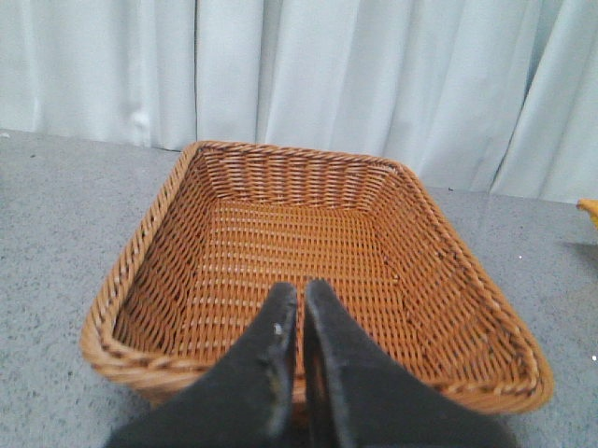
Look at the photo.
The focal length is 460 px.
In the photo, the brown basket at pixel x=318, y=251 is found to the right of the gripper.
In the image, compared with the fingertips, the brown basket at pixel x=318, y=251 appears higher.
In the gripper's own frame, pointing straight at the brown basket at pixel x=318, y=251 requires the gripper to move down.
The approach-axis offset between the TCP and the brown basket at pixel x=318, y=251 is 0.286 meters.
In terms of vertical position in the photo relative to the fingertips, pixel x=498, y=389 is further down.
